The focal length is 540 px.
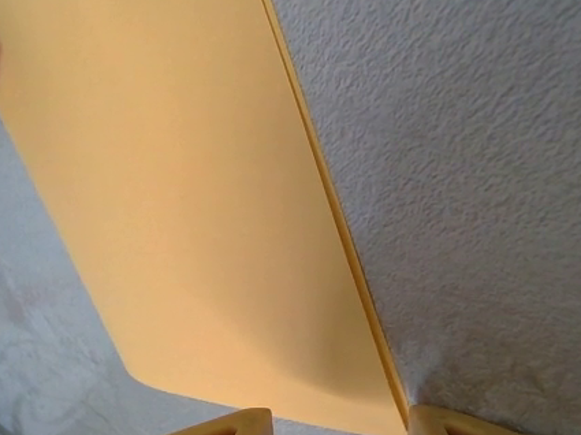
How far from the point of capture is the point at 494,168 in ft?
0.20

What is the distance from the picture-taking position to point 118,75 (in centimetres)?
10.1

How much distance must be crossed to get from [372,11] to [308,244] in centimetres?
3.8

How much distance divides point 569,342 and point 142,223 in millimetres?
89

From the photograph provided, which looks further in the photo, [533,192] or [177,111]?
[177,111]

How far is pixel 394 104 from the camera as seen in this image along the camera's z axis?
0.215 ft

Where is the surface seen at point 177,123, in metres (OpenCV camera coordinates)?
(-0.019, -0.016, 0.096)

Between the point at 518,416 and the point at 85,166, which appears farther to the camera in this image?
the point at 85,166

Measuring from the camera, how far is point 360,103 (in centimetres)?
6.9

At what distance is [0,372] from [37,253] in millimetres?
172

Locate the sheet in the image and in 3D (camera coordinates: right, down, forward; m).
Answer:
[166,185], at (-0.024, -0.006, 0.108)

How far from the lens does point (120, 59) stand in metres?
0.10

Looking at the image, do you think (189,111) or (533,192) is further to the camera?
(189,111)

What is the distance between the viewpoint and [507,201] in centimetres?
6.1

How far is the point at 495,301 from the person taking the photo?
6.8 centimetres

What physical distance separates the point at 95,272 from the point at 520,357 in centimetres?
11.8

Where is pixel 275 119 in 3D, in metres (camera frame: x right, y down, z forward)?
(-0.002, -0.014, 0.080)

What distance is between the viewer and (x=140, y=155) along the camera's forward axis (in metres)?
0.11
